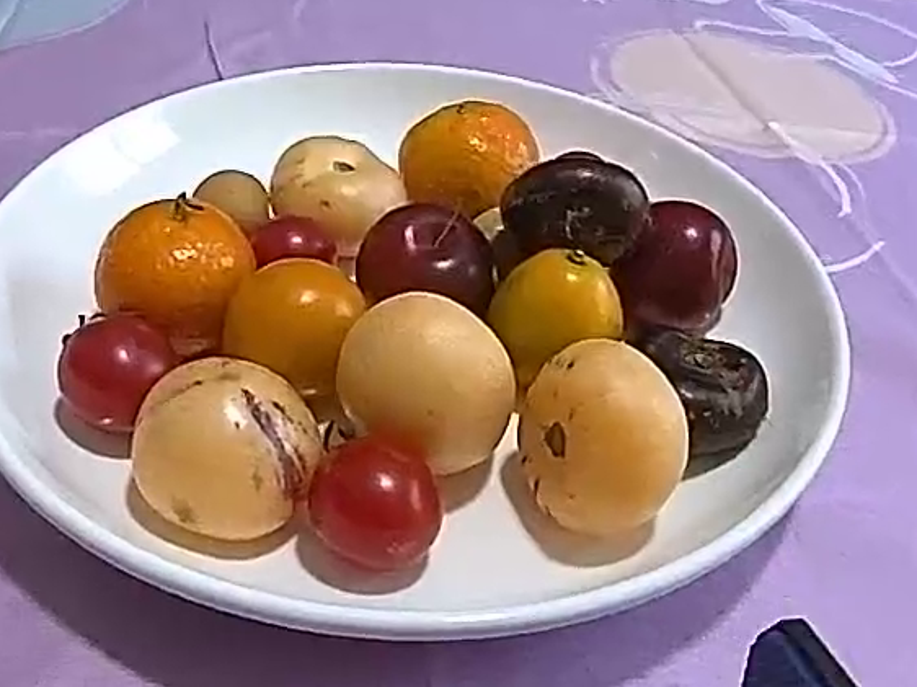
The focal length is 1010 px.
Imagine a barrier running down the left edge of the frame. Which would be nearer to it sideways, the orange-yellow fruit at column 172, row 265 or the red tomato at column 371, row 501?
the orange-yellow fruit
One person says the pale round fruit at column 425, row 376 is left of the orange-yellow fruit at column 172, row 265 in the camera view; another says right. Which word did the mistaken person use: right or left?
left
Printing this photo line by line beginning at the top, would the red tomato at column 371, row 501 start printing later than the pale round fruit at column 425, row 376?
yes
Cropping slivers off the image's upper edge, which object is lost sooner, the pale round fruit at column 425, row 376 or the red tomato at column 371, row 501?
the pale round fruit
